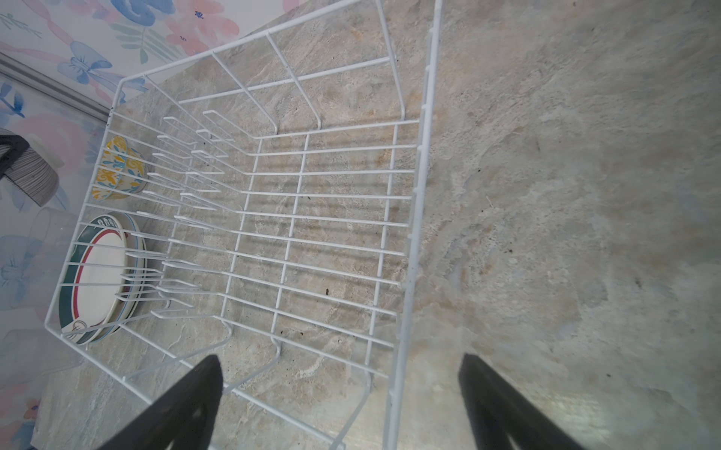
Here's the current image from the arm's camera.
Operator: Verify: TCP axis passes within 4 centimeters of the bare dish rack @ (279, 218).
Robot: no
Operator: How much farther forward along the gripper's pointing direction is the bare dish rack than the fingertips? A rough figure will do.
Robot: Approximately 24 centimeters.
